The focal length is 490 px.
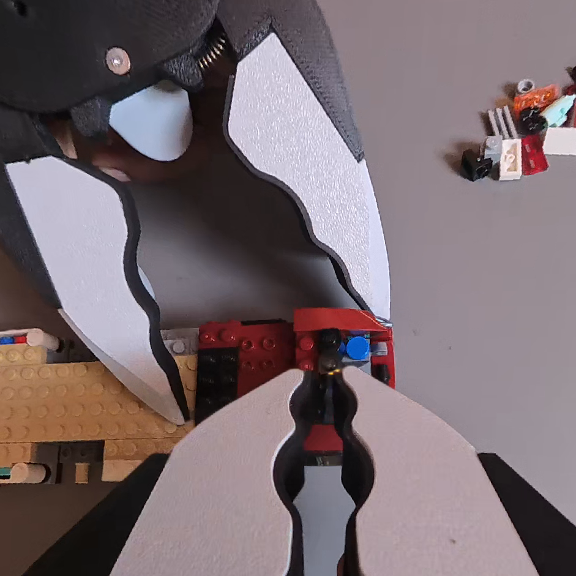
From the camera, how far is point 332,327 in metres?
0.164

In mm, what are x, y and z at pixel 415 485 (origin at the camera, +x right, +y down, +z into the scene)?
(23, 35, 81)

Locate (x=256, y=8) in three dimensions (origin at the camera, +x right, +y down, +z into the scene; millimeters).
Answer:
(-7, -69, 152)

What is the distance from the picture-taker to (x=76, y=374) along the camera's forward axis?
20.3 cm

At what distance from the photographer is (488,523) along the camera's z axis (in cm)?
7.1

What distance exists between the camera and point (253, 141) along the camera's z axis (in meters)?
0.157

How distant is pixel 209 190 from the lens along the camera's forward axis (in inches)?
9.76

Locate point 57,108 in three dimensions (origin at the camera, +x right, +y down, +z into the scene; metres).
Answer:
(-0.058, -0.043, 0.148)

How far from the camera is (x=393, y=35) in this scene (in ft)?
0.837

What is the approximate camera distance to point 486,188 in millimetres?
212

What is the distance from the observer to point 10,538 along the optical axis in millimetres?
203

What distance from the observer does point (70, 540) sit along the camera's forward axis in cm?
7.3
